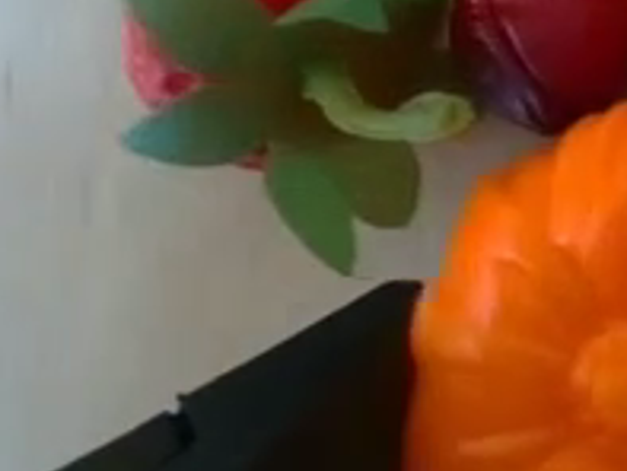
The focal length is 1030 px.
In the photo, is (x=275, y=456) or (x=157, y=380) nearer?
(x=275, y=456)

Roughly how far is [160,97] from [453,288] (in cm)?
3.4

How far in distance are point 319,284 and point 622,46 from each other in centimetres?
4.9

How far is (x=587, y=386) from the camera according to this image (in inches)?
3.37

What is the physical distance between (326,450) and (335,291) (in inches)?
1.89

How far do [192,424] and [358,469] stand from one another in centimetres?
1.6

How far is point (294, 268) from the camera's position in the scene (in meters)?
0.131

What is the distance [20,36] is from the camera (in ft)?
0.480

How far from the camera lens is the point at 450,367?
91 millimetres

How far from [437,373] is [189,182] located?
54mm

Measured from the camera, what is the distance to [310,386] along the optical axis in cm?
8.3

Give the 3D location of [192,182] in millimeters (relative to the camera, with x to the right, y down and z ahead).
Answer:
(-14, -7, 136)

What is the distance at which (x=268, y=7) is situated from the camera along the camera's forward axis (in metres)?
0.097

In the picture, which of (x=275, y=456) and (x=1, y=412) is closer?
(x=275, y=456)

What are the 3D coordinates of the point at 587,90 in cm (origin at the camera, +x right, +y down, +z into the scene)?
(2.7, -1.5, 10.1)

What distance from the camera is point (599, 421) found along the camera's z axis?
8.5 cm

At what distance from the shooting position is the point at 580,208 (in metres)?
0.086

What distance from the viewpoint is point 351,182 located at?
0.106 metres

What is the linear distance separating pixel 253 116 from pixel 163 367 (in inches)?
1.90

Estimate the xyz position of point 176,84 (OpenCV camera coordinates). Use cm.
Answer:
(-1.2, -1.4, 10.3)
